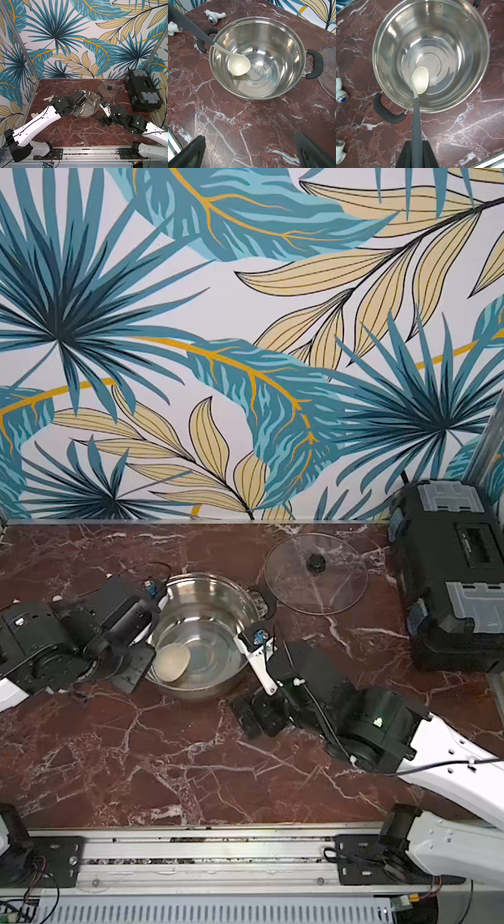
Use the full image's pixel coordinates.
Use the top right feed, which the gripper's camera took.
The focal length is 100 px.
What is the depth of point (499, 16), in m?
0.311
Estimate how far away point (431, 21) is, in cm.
28.0
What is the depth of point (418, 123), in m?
0.107
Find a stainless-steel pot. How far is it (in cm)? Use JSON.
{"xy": [466, 46], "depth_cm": 26.1}
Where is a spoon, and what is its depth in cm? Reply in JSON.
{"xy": [416, 110], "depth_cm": 13.3}
